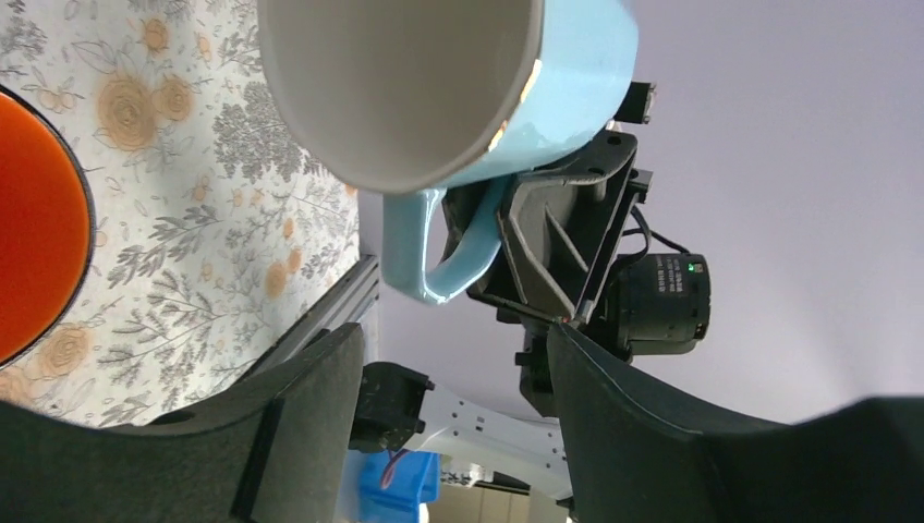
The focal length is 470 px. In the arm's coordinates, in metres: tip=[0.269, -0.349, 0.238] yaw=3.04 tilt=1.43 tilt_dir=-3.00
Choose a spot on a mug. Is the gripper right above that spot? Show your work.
Mug: pixel (437, 95)
Going straight down, the gripper lands at: (74, 285)
Gap right in the image ≈ 0.011 m
Gap up in the image ≈ 0.067 m
Image right, in the arm's axes = (cos(yaw), sin(yaw)) = (cos(3.04), sin(3.04)) = (-0.995, 0.101)
Image up, in the arm's axes = (-sin(yaw), cos(yaw)) = (-0.101, -0.995)
Move = gap right × image right + gap up × image up = 0.011 × (-0.995, 0.101) + 0.067 × (-0.101, -0.995) = (-0.018, -0.066) m
Goal = tip + move = (0.269, -0.349) + (-0.018, -0.066) = (0.251, -0.415) m
Length of the move = √((-0.018)² + (-0.066)²) = 0.068 m
Lined up (within 0.02 m)? 0.068 ≥ 0.02, so no
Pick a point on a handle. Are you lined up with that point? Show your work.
Handle: pixel (434, 286)
Going straight down, the gripper lands at: (74, 285)
Gap right in the image ≈ -0.003 m
Gap up in the image ≈ 0.016 m
Image right, in the arm's axes = (cos(yaw), sin(yaw)) = (cos(3.04), sin(3.04)) = (-0.995, 0.101)
Image up, in the arm's axes = (-sin(yaw), cos(yaw)) = (-0.101, -0.995)
Move = gap right × image right + gap up × image up = -0.003 × (-0.995, 0.101) + 0.016 × (-0.101, -0.995) = (0.001, -0.016) m
Goal = tip + move = (0.269, -0.349) + (0.001, -0.016) = (0.270, -0.365) m
Length of the move = √(0.001² + (-0.016)²) = 0.016 m
Lined up (within 0.02 m)? 0.016 < 0.02, so yes
